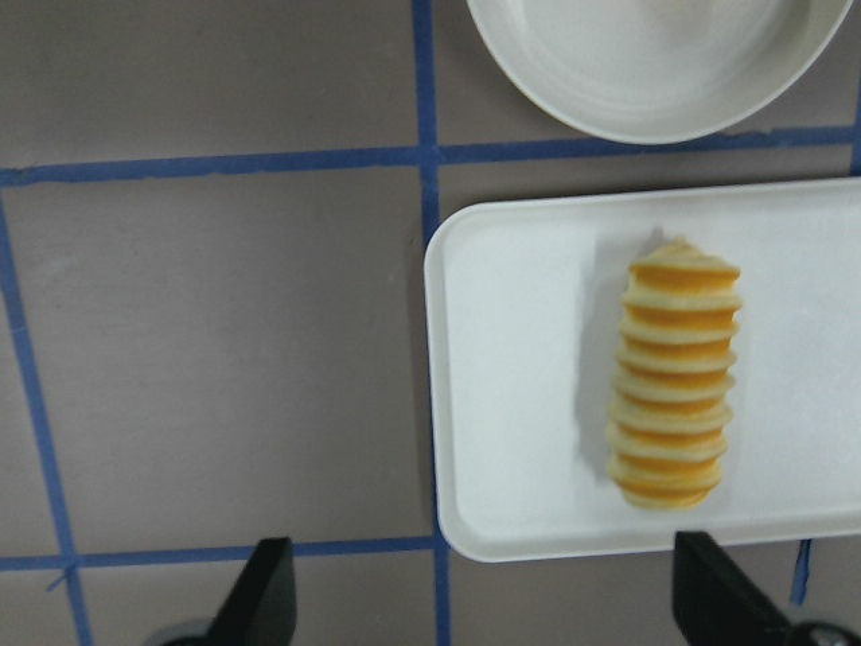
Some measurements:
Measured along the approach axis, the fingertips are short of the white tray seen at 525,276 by 8 inches.
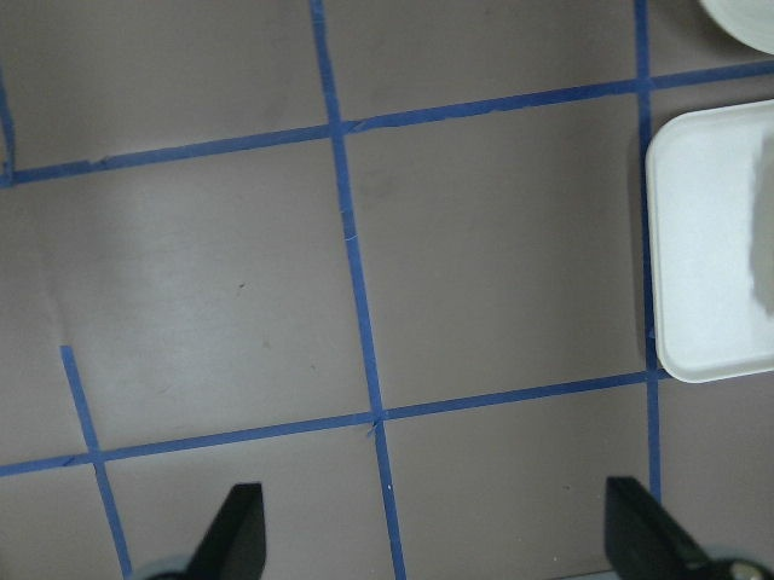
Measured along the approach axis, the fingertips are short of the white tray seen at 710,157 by 12 inches.
